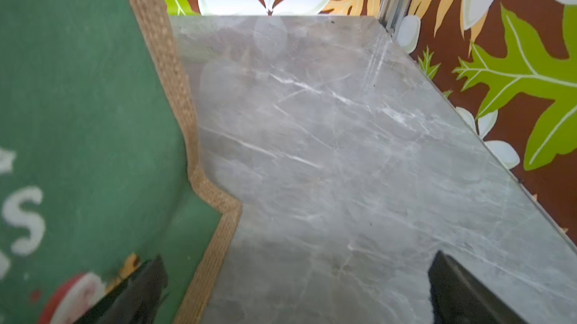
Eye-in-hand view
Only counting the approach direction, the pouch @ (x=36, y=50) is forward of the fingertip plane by 15 mm.
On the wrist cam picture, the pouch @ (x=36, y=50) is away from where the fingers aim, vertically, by 71 mm up.
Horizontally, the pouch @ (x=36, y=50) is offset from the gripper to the left.
